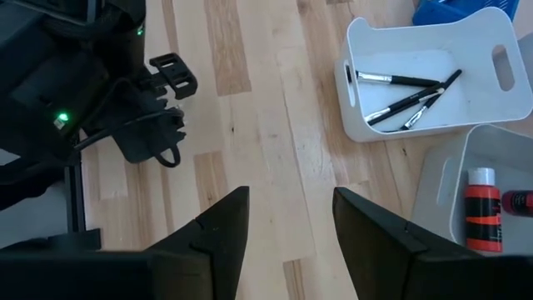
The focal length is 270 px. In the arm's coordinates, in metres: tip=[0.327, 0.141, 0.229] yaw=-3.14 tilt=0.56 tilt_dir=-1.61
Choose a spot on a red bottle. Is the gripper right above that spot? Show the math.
Red bottle: pixel (481, 194)
Spot straight below the gripper: (270, 204)
Offset right in the picture ≈ 0.258 m
Offset up in the picture ≈ 0.012 m
Picture right, in the arm's axes = (cos(yaw), sin(yaw)) = (cos(-3.14), sin(-3.14)) = (-1.000, -0.002)
Picture up, in the arm's axes = (-sin(yaw), cos(yaw)) = (0.002, -1.000)
Move = offset right × picture right + offset up × picture up = 0.258 × (-1.000, -0.002) + 0.012 × (0.002, -1.000) = (-0.258, -0.013) m
New position = tip + move = (0.327, 0.141) + (-0.258, -0.013) = (0.069, 0.128) m
Length of the move = √((-0.258)² + (-0.013)²) = 0.258 m
Lined up (within 0.02 m)? 0.258 ≥ 0.02, so no
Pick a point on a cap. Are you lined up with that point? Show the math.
Cap: pixel (481, 175)
Spot straight below the gripper: (270, 204)
Offset right in the picture ≈ 0.263 m
Offset up in the picture ≈ 0.036 m
Picture right, in the arm's axes = (cos(yaw), sin(yaw)) = (cos(-3.14), sin(-3.14)) = (-1.000, -0.002)
Picture up, in the arm's axes = (-sin(yaw), cos(yaw)) = (0.002, -1.000)
Move = offset right × picture right + offset up × picture up = 0.263 × (-1.000, -0.002) + 0.036 × (0.002, -1.000) = (-0.263, -0.037) m
New position = tip + move = (0.327, 0.141) + (-0.263, -0.037) = (0.064, 0.104) m
Length of the move = √((-0.263)² + (-0.037)²) = 0.266 m
Lined up (within 0.02 m)? 0.266 ≥ 0.02, so no
